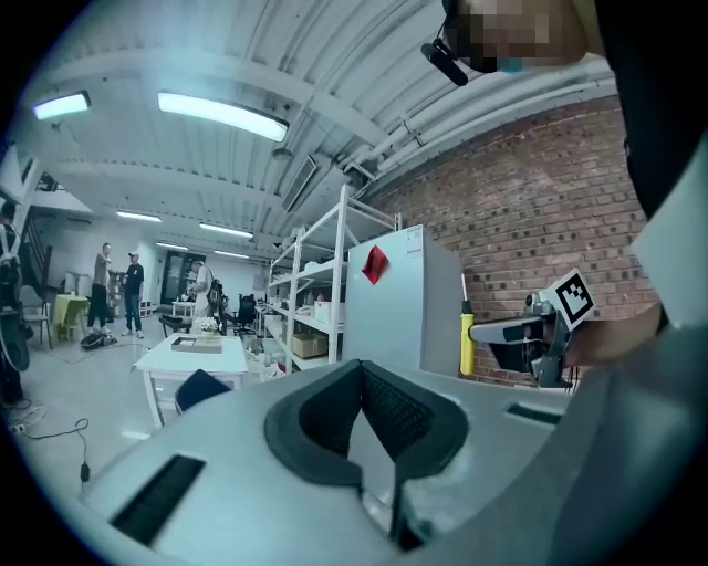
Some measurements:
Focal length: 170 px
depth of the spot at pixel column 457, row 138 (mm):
1026
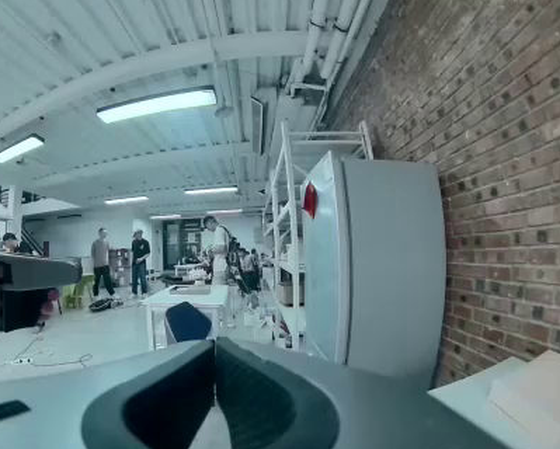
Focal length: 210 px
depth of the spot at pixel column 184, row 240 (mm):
3793
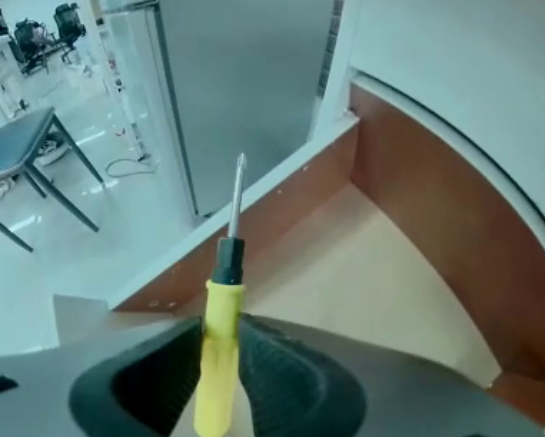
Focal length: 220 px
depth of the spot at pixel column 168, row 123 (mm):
422
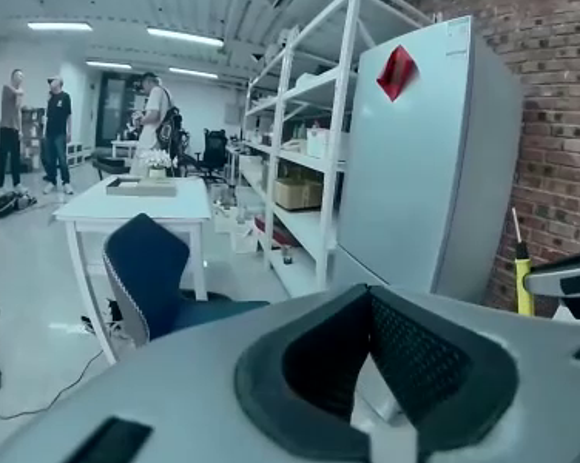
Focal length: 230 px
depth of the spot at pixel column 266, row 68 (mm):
2177
